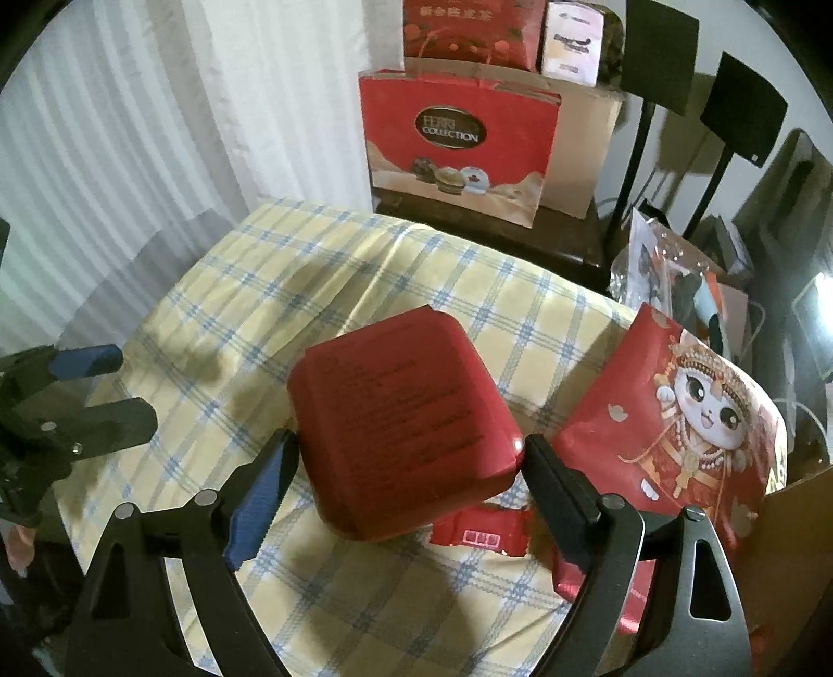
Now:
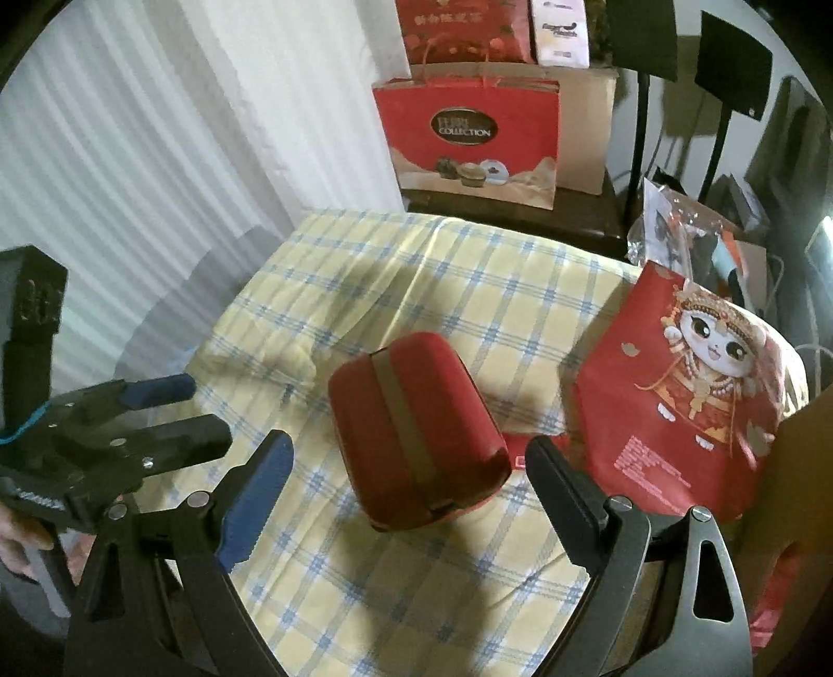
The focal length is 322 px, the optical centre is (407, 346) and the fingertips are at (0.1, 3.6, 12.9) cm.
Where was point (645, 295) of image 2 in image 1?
[639, 345]
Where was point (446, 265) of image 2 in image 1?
[405, 281]
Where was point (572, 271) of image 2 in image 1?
[555, 305]
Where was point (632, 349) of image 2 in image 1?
[619, 413]
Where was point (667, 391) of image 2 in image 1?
[652, 465]
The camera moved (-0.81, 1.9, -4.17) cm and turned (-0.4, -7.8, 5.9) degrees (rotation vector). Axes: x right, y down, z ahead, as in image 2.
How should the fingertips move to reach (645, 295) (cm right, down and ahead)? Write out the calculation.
Same point in image 1: (639, 345)
Lens distortion: too large to triangulate
Depth by eye ~ 17.9 cm
Right of the camera ~ 16.8 cm
Down from the camera ~ -3.6 cm
From the fingertips = (right, down, depth) - fingertips = (16.8, -3.6, 17.9) - (0.1, 3.6, 12.9) = (16.7, -7.2, 5.0) cm
Would closing now pinch that exact spot? no
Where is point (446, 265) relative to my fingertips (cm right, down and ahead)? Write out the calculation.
Same point in image 1: (405, 281)
Lens distortion: too large to triangulate
Depth by eye ~ 25.7 cm
Right of the camera ~ 3.2 cm
Down from the camera ~ -6.6 cm
From the fingertips = (right, down, depth) - fingertips = (3.2, -6.6, 25.7) - (0.1, 3.6, 12.9) = (3.1, -10.2, 12.8) cm
Would closing now pinch that exact spot? no
